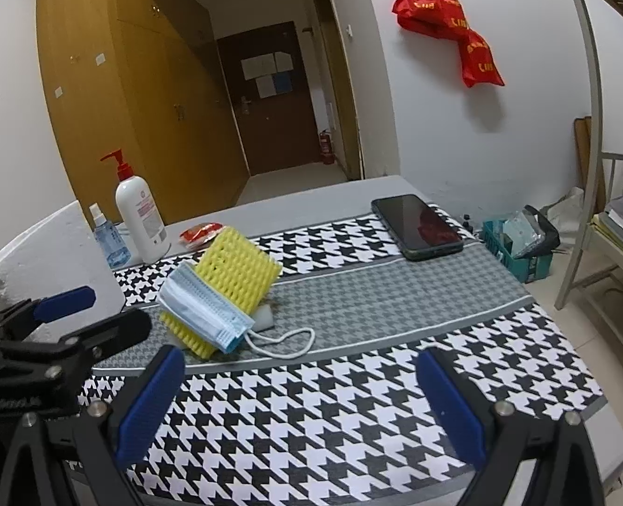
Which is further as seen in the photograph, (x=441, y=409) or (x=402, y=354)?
(x=402, y=354)

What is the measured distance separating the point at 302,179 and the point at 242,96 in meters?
1.459

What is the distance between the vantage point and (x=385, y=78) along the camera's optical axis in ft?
3.646

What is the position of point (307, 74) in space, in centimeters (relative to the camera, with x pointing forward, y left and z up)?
(322.1, 2.8, 232.6)

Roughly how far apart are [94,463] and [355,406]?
170mm

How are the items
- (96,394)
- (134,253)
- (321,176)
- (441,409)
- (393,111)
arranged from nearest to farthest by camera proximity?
1. (441,409)
2. (96,394)
3. (134,253)
4. (393,111)
5. (321,176)

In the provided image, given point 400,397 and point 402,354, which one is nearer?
point 400,397

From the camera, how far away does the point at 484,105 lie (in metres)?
1.110

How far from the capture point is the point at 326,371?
0.680ft

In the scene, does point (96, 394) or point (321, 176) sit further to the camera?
point (321, 176)

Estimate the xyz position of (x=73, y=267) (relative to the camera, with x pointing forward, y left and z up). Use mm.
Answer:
(228, 255, -12)

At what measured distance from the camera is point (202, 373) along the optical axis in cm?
22.2

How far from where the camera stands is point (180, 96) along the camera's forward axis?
181.0 centimetres

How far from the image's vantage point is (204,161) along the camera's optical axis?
2.211 metres

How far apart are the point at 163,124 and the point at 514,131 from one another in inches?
82.19

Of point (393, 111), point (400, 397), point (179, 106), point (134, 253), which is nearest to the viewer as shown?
point (400, 397)

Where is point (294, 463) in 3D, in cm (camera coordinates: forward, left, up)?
(14.6, 0.9, -13.3)

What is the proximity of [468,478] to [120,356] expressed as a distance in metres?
0.338

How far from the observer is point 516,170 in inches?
50.17

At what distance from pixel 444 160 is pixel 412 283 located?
4.057 feet

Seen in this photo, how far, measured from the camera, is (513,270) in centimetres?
116.2

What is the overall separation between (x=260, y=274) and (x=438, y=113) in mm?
1291

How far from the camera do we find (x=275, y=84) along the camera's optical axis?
3263mm
